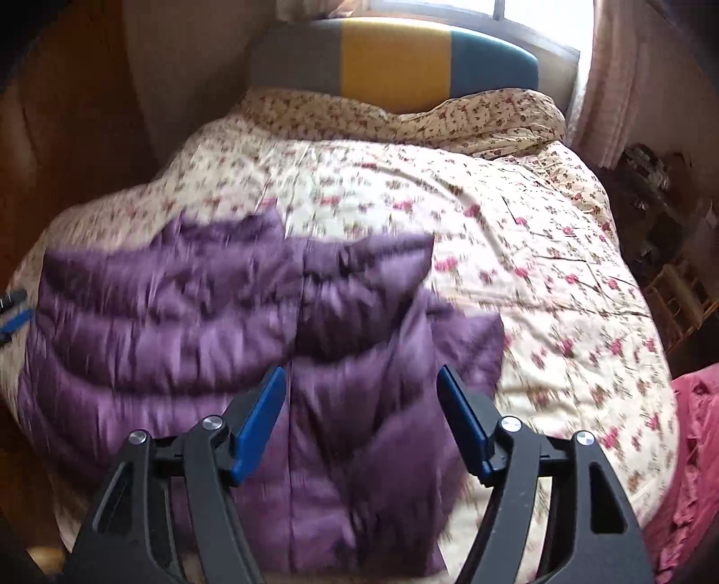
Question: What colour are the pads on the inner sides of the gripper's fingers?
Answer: The pads are blue.

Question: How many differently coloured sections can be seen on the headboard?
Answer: Three differently coloured sections can be seen on the headboard.

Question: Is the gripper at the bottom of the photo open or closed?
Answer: The gripper is open.

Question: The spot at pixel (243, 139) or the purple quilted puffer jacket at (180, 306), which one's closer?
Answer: the purple quilted puffer jacket at (180, 306)

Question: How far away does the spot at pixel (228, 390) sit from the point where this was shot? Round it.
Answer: roughly 15 centimetres

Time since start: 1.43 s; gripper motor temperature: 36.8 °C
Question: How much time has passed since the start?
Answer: 1.43 s have passed since the start.

